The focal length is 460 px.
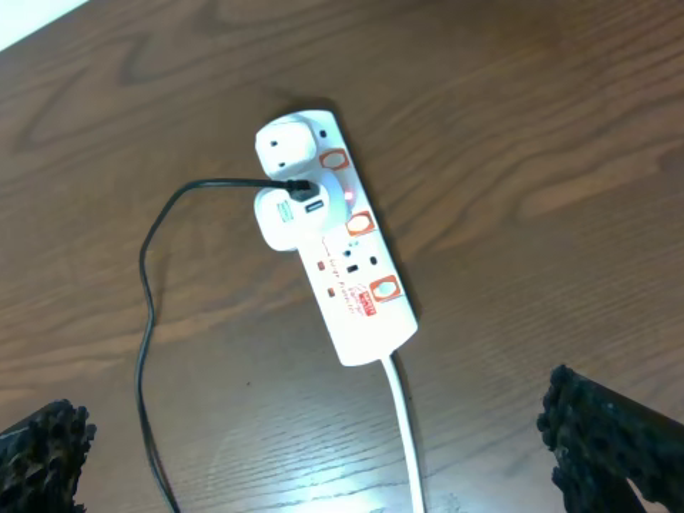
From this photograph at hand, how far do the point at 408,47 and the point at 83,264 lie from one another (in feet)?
1.171

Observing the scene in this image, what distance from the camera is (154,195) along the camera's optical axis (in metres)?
0.417

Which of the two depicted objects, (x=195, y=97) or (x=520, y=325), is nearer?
(x=520, y=325)

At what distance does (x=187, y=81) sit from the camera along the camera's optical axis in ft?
1.364

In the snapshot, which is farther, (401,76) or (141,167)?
(141,167)

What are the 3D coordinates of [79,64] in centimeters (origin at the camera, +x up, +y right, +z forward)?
(19.2, -26.2, 43.4)

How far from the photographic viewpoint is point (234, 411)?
1.306ft

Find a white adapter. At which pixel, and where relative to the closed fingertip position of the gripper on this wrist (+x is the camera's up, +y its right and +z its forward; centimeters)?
[288,215], offset (6.4, -3.0, 24.3)

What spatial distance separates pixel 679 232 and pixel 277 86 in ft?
1.079

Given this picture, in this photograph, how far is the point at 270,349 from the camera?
0.395m

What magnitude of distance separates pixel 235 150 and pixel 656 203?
33.0cm

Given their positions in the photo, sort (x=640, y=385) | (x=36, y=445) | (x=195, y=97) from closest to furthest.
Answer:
(x=36, y=445) → (x=640, y=385) → (x=195, y=97)

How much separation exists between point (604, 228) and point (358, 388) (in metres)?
0.223

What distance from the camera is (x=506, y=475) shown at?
1.196ft

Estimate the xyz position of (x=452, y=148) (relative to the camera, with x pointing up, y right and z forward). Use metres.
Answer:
(0.087, 0.088, 0.383)

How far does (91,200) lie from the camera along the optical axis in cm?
42.7

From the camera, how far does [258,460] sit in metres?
0.393

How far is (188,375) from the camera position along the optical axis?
406mm
